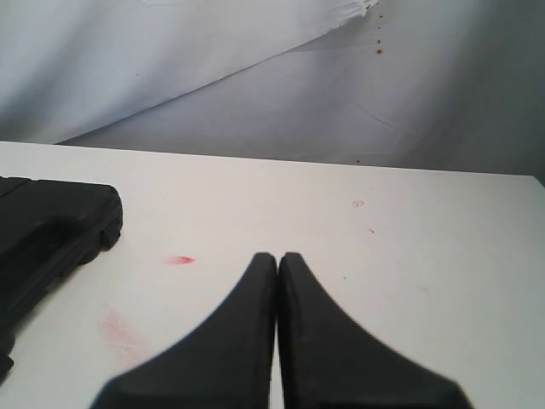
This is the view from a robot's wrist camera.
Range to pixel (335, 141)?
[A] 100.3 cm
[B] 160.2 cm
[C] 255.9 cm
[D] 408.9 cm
A
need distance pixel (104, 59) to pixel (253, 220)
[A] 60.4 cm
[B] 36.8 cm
A
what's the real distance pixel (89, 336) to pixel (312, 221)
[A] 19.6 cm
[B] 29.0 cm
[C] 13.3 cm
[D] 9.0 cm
B
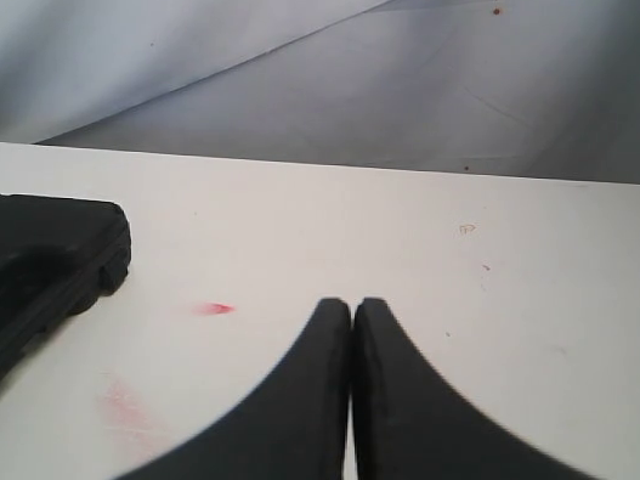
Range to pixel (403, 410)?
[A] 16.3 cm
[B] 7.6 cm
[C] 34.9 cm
B
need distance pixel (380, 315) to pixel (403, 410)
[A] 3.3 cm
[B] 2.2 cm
A
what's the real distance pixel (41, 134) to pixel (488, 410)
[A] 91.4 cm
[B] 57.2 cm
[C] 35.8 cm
A
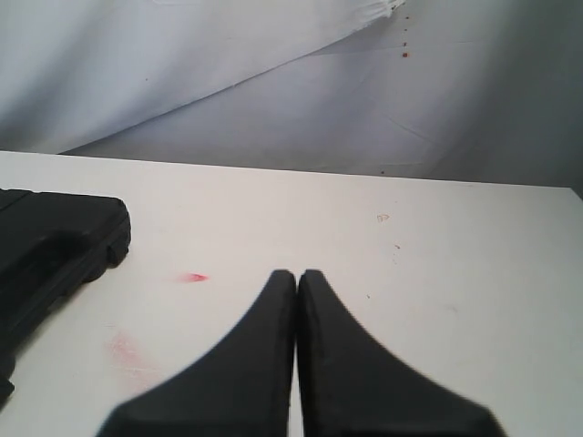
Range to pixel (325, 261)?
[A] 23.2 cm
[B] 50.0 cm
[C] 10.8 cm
B
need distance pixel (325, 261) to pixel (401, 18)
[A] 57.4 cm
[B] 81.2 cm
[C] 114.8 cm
A
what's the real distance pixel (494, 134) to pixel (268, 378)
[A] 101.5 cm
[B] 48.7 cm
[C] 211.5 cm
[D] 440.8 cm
A
